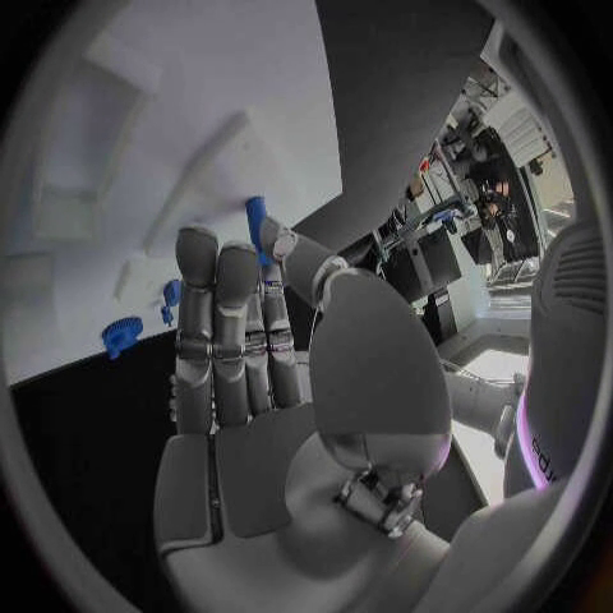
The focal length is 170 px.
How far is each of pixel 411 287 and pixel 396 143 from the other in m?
1.137

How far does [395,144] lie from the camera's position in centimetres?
14.9

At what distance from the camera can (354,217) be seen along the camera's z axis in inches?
13.22

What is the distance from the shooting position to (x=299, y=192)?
160mm

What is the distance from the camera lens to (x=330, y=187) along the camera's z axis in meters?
0.179

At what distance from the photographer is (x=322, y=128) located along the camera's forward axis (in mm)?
98

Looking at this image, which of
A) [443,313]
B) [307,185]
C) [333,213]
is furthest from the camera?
[443,313]

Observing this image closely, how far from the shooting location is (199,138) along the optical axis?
64 mm

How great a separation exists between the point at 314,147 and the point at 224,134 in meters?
0.072

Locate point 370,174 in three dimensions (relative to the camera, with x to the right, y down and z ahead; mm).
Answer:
(94, -143, 197)

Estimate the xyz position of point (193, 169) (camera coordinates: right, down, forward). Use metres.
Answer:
(-0.062, -0.063, 0.076)

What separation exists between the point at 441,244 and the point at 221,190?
123.3cm

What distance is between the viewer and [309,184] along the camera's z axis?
0.512 ft

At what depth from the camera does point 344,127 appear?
11.0cm

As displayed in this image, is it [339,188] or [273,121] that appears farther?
[339,188]

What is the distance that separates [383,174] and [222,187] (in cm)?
22.4

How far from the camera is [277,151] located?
0.101 metres

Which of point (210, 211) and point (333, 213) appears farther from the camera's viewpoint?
point (333, 213)

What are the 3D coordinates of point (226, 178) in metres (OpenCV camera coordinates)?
(-0.050, -0.068, 0.097)

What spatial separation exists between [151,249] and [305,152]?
0.137 metres

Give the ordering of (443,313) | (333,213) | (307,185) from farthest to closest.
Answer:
1. (443,313)
2. (333,213)
3. (307,185)

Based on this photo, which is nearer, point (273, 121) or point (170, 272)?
point (273, 121)

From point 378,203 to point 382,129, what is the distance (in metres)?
0.217
